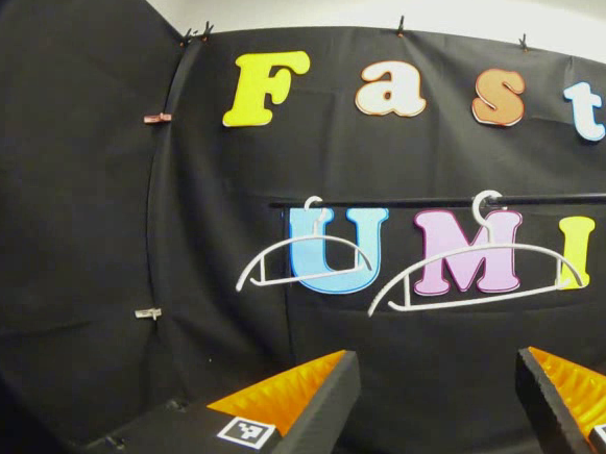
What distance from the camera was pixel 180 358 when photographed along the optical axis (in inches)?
44.52

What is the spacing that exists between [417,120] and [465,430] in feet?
4.316

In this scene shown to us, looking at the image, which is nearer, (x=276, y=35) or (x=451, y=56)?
(x=451, y=56)

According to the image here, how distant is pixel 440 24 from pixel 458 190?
34.86 inches

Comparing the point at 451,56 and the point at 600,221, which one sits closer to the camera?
the point at 600,221

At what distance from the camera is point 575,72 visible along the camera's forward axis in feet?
2.801

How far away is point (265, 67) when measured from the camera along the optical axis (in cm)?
112.6

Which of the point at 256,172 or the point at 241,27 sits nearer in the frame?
the point at 256,172

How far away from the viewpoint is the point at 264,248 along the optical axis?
3.628ft

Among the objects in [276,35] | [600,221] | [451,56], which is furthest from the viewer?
[276,35]

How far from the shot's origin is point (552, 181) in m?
0.882

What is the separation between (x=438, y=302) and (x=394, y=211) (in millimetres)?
352

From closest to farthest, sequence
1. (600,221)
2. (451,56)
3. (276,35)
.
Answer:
1. (600,221)
2. (451,56)
3. (276,35)

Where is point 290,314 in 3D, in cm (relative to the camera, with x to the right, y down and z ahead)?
(-5.6, 31.6, 105.0)

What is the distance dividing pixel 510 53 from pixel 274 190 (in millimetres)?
1063

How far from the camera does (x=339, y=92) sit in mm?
1075

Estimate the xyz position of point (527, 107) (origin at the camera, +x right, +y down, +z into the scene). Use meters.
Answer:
(0.765, -0.492, 0.911)

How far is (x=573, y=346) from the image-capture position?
84.7cm

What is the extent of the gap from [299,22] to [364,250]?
1131 millimetres

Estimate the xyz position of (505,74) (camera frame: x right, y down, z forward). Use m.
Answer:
(0.693, -0.648, 0.930)

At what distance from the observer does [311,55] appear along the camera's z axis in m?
1.103

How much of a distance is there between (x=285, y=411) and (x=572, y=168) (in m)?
1.242

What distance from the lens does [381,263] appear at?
39.32 inches
